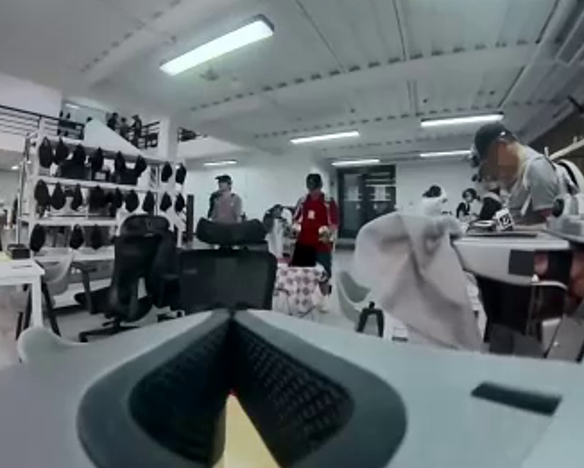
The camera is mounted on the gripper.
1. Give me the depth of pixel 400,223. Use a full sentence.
The distance from the camera to pixel 400,223 comes out to 24 cm.
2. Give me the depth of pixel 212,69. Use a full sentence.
The distance from the camera to pixel 212,69 comes out to 219 cm.
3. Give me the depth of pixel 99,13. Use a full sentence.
The distance from the camera to pixel 99,13 comes out to 141 cm.
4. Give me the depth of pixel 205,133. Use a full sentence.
The distance from the camera to pixel 205,133 comes out to 428 cm.
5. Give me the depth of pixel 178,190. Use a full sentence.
The distance from the camera to pixel 178,190 comes out to 345 cm.
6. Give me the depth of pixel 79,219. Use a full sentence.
The distance from the camera to pixel 79,219 comes out to 224 cm.
